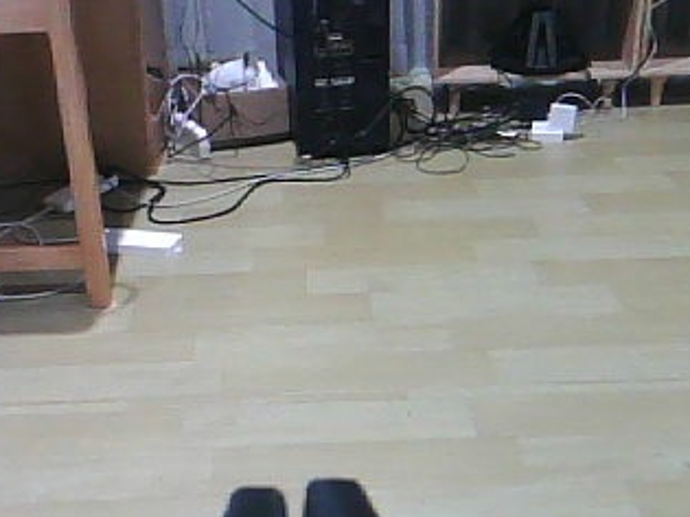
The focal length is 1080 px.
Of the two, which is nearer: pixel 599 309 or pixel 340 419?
pixel 340 419

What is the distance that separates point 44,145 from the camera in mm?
2809

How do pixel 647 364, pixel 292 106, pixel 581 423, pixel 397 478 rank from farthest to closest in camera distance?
1. pixel 292 106
2. pixel 647 364
3. pixel 581 423
4. pixel 397 478

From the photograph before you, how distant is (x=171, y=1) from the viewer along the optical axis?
3467mm

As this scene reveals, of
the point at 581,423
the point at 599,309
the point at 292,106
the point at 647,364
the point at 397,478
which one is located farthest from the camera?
the point at 292,106

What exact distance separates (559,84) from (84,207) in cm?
169.8

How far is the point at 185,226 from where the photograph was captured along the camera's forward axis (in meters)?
2.551

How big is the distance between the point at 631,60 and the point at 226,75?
46.31 inches

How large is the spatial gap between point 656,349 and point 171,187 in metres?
1.331

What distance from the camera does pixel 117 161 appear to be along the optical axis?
284.7cm

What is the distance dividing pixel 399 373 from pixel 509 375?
19.1 centimetres

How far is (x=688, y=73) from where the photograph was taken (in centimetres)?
322.0

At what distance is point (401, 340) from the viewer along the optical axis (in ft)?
6.642

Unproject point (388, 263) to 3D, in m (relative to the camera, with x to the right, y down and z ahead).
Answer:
(0.094, 0.012, 2.333)

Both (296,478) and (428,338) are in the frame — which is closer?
(296,478)

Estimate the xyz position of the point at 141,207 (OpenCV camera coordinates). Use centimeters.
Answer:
(-50.3, -12.7, 265.8)

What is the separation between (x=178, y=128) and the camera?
3015 millimetres

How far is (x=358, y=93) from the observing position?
287.7 cm

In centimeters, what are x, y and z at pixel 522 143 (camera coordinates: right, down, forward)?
(48.7, -31.6, 302.2)

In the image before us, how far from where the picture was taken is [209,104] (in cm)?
299.5

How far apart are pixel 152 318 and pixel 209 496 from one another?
1.963 ft

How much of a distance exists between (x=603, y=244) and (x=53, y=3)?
49.53 inches

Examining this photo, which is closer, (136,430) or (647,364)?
(136,430)
